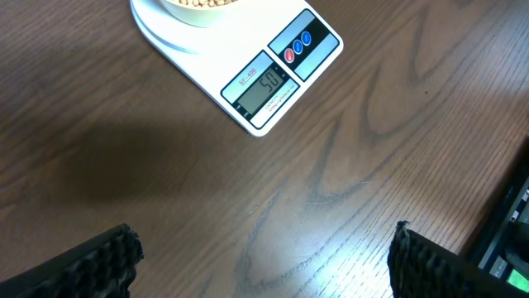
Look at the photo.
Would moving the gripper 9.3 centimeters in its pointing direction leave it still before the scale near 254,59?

Yes

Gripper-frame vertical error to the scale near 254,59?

Up by 3.4 centimeters

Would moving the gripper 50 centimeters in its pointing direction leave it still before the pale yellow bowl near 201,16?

No

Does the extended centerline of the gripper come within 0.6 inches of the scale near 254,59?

No

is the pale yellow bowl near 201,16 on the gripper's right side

No

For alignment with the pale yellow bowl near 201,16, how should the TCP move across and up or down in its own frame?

Left by 5.7 centimeters and up by 7.3 centimeters

